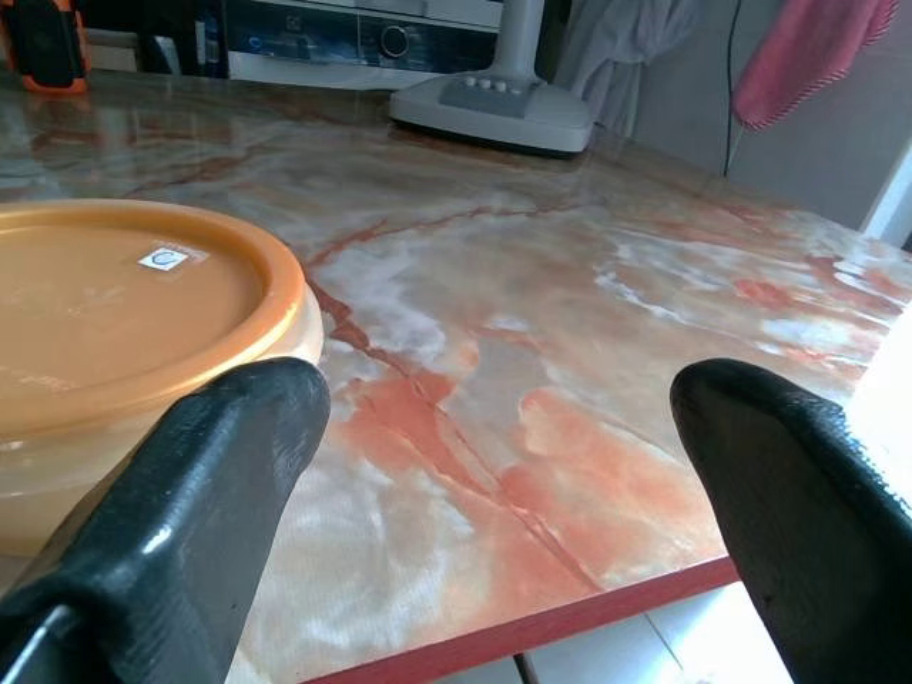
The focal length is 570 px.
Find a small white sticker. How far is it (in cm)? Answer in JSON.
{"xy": [163, 260], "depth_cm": 19.3}
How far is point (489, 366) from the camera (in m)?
0.259
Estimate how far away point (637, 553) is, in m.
0.180
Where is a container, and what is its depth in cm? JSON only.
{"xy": [134, 299], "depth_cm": 17.1}
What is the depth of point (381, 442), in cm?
20.7
